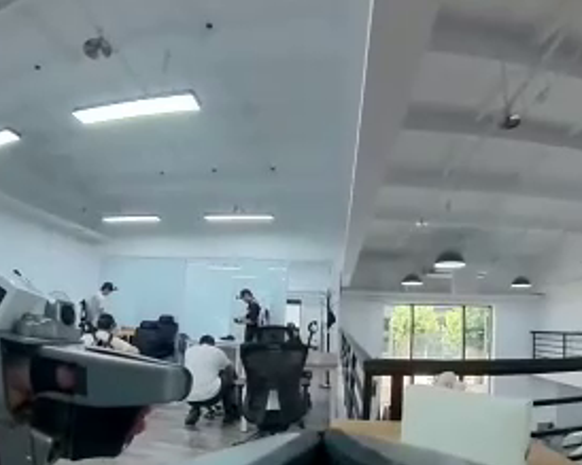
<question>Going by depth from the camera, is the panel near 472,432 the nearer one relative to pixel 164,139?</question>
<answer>Yes.</answer>
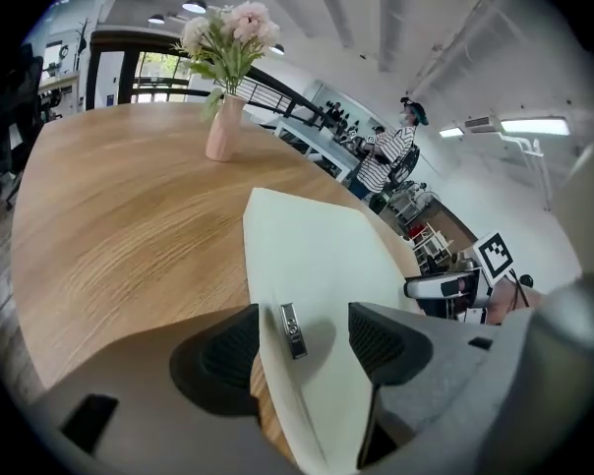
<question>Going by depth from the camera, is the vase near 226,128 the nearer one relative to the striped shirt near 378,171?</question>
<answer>Yes.</answer>
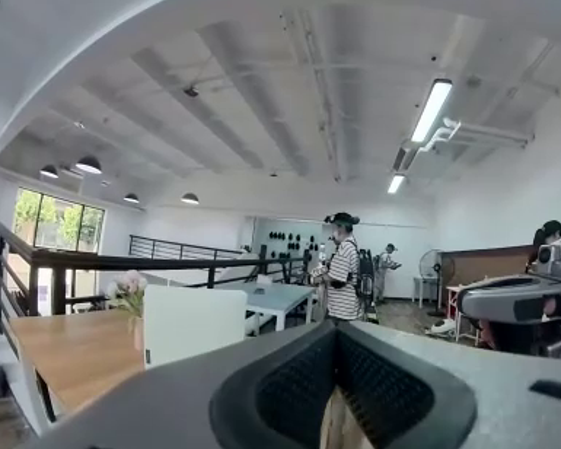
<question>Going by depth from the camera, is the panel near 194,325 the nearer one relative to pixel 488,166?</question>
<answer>Yes.</answer>
